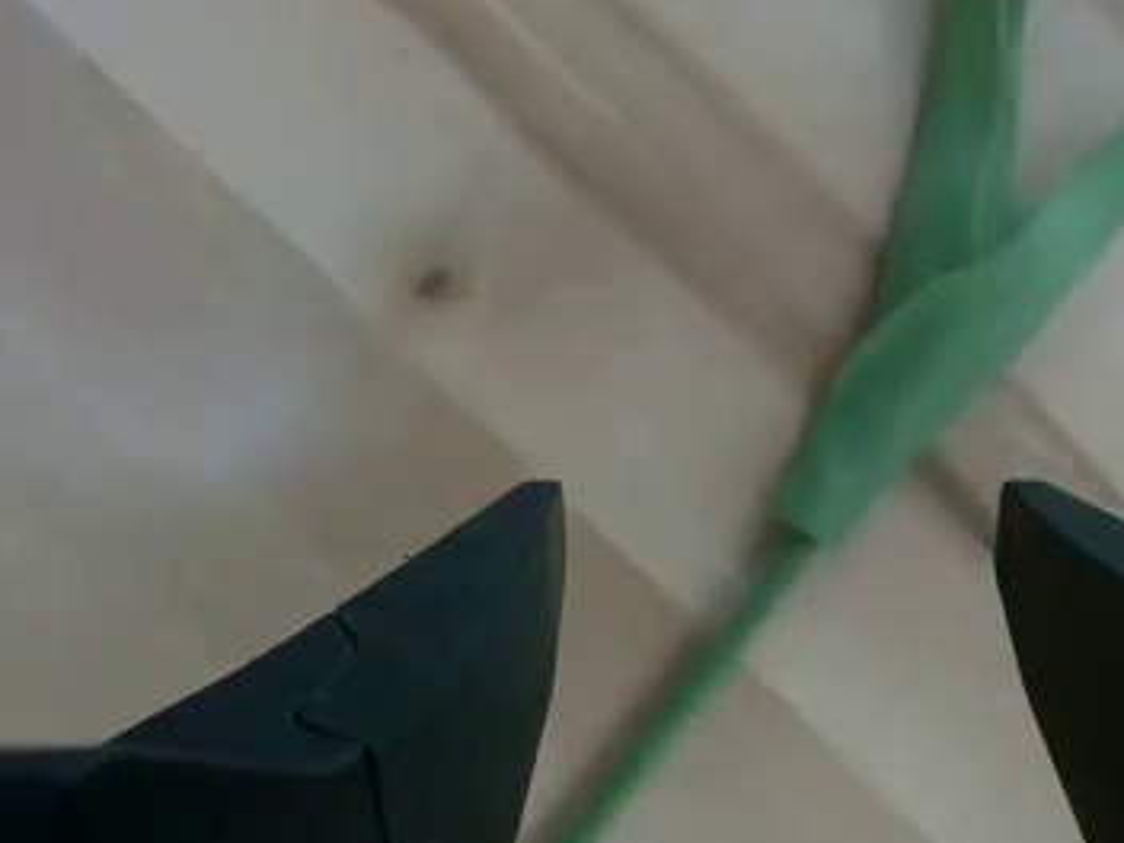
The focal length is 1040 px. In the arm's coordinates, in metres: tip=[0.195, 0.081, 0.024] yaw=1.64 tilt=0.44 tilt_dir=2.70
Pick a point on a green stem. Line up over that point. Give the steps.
Green stem: at (924, 336)
Spot straight below the gripper: (715, 494)
Error right in the picture ≈ 0.032 m
Error up in the picture ≈ 0.023 m
Picture right, in the arm's axes = (cos(yaw), sin(yaw)) = (cos(1.64), sin(1.64)) = (-0.069, 0.998)
Picture up, in the arm's axes = (-sin(yaw), cos(yaw)) = (-0.998, -0.069)
Move = error right × picture right + error up × picture up = 0.032 × (-0.069, 0.998) + 0.023 × (-0.998, -0.069) = (-0.025, 0.030) m
Target = tip + move = (0.195, 0.081) + (-0.025, 0.030) = (0.170, 0.111) m
Length of the move = √((-0.025)² + 0.030²) = 0.039 m
Lined up to begin with (within 0.02 m)? 0.039 ≥ 0.02, so no
